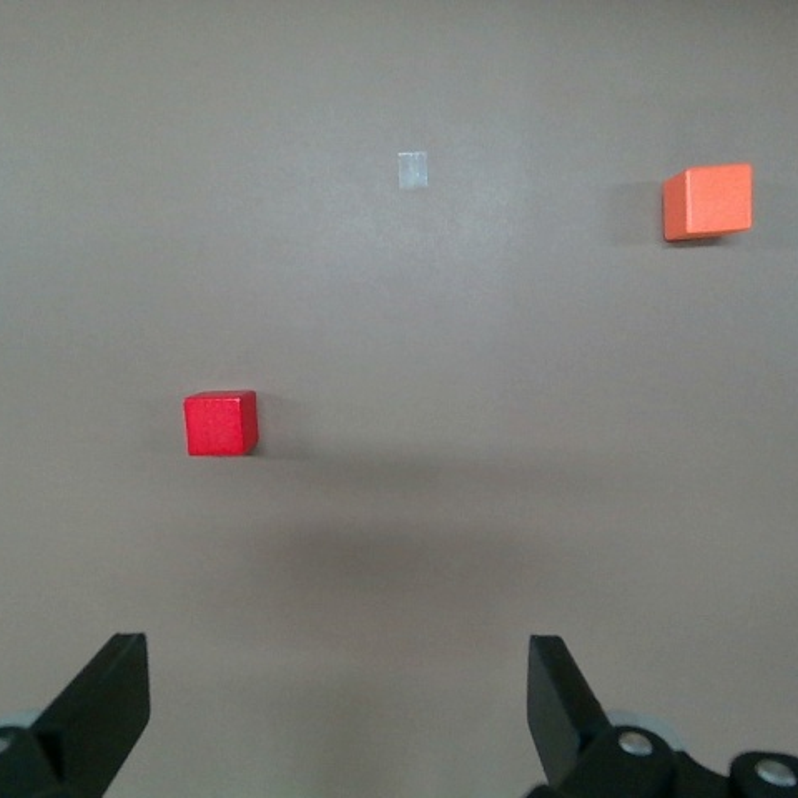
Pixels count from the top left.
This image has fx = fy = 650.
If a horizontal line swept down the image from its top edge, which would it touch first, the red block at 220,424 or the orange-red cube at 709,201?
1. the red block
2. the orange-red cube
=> 2
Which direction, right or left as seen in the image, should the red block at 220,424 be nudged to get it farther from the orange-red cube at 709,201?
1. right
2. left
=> 2
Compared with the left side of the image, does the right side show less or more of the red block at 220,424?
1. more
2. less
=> 2
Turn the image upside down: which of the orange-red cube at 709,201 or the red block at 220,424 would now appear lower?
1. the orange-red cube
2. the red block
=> 1
